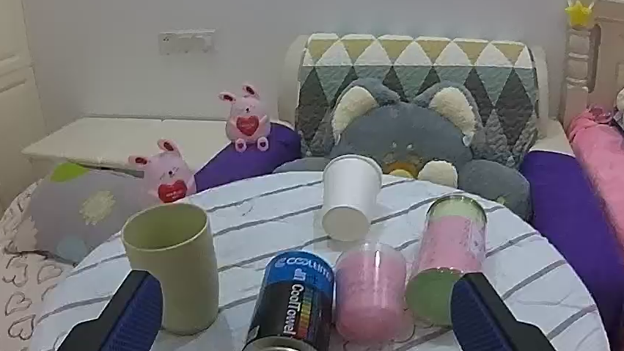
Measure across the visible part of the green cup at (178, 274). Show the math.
Physical span: about 12.3 cm
Edges: (157, 205), (197, 333)
Span in the image = sqrt((197 - 157)^2 + (333 - 205)^2) = 134 px
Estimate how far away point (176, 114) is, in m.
1.718
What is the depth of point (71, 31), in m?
1.727
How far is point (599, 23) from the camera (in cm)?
105.5
